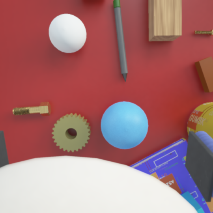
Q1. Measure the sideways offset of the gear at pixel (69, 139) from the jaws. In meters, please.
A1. Left 0.045 meters.

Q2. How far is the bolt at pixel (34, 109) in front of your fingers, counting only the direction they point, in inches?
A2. 5.1 inches.

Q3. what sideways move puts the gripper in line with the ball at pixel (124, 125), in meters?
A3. Right 0.022 meters.

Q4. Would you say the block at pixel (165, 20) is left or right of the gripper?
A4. Right.

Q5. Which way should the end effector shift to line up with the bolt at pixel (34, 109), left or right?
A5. Left.

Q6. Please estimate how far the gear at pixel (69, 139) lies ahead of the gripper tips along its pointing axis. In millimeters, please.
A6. 119 millimeters.

